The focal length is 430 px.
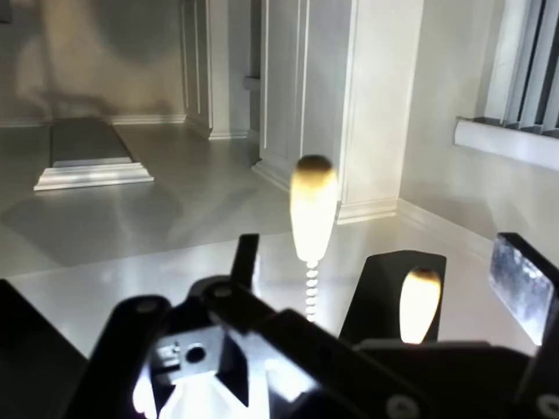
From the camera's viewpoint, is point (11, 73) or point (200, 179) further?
point (11, 73)

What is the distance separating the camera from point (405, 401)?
7.0cm

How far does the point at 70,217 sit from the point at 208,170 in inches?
32.94

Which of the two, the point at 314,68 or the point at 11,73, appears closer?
the point at 314,68

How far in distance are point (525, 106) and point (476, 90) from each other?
17.5 cm

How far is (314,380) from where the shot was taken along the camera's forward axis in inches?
3.08

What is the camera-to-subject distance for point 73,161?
77.13 inches

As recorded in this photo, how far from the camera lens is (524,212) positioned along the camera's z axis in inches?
50.54

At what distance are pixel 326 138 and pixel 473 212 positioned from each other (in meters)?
0.62

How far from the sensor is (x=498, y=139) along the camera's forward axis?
131.3 cm

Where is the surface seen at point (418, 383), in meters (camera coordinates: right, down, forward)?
(0.027, 0.034, 0.083)

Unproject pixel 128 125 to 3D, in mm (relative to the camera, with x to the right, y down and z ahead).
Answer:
(-1084, -604, 3146)

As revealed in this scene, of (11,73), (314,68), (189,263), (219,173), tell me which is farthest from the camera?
(11,73)

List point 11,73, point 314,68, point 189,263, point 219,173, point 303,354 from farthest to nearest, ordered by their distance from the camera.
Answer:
point 11,73
point 219,173
point 314,68
point 189,263
point 303,354

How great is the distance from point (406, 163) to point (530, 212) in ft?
1.79

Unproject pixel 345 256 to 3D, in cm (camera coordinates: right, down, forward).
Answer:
(22.1, 15.7, 141.6)

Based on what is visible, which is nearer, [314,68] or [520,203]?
[520,203]

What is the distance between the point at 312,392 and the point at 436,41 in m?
1.65

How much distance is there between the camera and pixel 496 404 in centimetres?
7.8

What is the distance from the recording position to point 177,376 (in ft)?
0.38

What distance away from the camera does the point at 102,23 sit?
9.497 feet

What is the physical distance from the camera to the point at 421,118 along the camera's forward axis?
1.60 meters

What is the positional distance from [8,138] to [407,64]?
2.29 m
